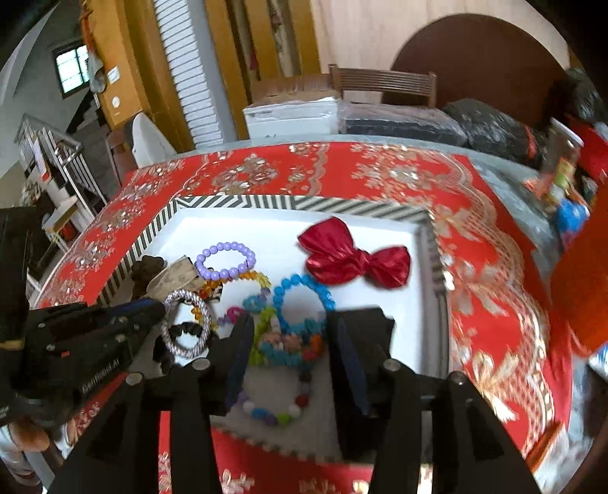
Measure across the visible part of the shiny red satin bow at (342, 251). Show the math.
Real size ≈ 9.6 cm
Endpoints: (306, 249), (409, 255)
Size in the image = √((409 - 306)² + (255 - 249)²) = 103 px
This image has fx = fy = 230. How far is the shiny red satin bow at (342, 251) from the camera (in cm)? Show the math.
Distance from the camera = focal length × real size / size in the image = 230 × 9.6 / 103 = 21.4 cm
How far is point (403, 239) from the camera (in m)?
0.229
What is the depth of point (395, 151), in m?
0.381
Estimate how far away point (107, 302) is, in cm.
20.2
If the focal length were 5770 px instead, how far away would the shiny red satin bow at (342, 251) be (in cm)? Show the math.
Distance from the camera = focal length × real size / size in the image = 5770 × 9.6 / 103 = 537.8 cm
